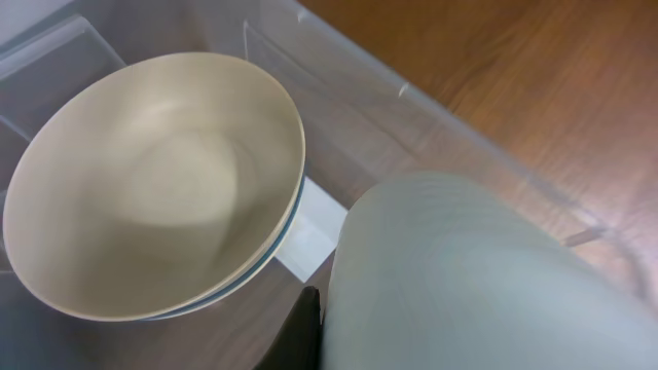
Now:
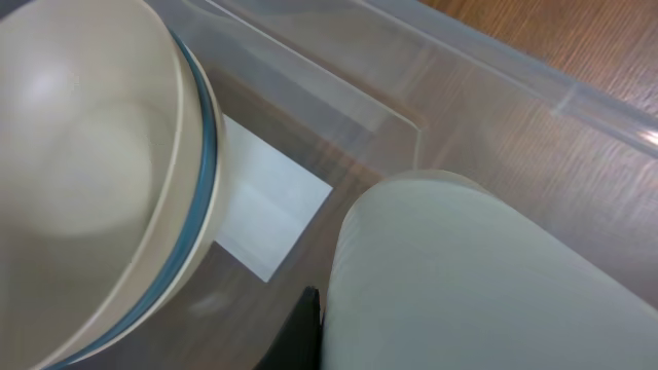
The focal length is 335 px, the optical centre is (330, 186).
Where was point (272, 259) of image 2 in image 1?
[310, 267]
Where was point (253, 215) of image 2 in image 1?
[299, 233]
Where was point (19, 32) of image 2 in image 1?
[156, 72]
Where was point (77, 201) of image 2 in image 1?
[163, 202]
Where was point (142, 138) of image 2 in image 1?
[229, 163]
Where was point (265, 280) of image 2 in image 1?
[304, 281]
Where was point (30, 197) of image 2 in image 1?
[119, 192]
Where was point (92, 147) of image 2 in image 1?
[181, 162]
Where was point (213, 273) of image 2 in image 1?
[260, 274]
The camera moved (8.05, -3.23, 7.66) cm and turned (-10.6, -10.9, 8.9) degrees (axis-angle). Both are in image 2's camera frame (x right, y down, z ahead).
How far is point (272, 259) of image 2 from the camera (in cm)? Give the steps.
Same point in image 1: (310, 267)
Lens distortion: small
With the camera's turn undone = (310, 267) rotated by (10.6, 10.9, -8.9) degrees = (381, 201)
Parallax in x = 381 - 272 = 109 px
Pixels from centre = 381 - 330 = 51 px
Depth = (focal length * move right - pixels from centre * move ahead) / parallax = (335 * 8.05 - 51 * 7.66) / 109 = (2696.75 - 390.66) / 109 = 2306.09 / 109 = 21.2 cm
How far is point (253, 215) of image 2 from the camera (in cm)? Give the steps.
Same point in image 1: (299, 233)
Lens distortion: small
With the camera's turn undone = (299, 233) rotated by (10.6, 10.9, -8.9) degrees = (366, 170)
Parallax in x = 366 - 253 = 113 px
Pixels from centre = 366 - 330 = 36 px
Depth = (focal length * move right - pixels from centre * move ahead) / parallax = (335 * 8.05 - 36 * 7.66) / 113 = (2696.75 - 275.76) / 113 = 2420.99 / 113 = 21.4 cm
